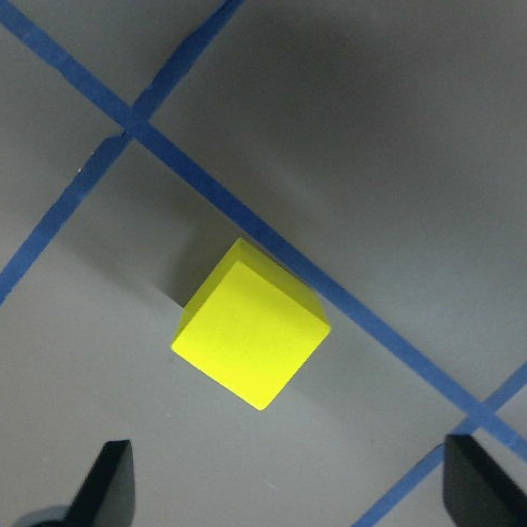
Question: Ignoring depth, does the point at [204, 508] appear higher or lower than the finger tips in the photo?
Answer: lower

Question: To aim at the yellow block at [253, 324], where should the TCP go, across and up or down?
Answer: 0.4 inches left / 1.2 inches up

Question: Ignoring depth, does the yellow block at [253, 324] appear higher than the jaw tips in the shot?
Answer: yes

